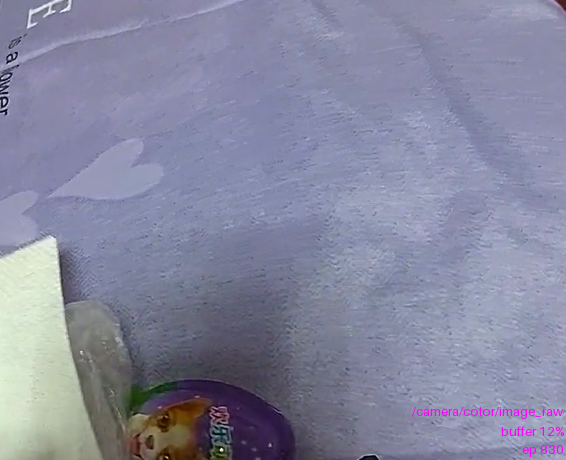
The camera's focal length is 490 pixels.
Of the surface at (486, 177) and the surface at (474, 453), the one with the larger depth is the surface at (486, 177).
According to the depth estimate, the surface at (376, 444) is 16.5 centimetres from the camera.
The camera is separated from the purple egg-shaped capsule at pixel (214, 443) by 15.0 centimetres.
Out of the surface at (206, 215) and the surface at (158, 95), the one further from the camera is the surface at (158, 95).
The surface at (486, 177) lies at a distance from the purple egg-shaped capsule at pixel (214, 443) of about 16.0 centimetres.
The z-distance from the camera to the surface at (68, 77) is 26.8 centimetres.
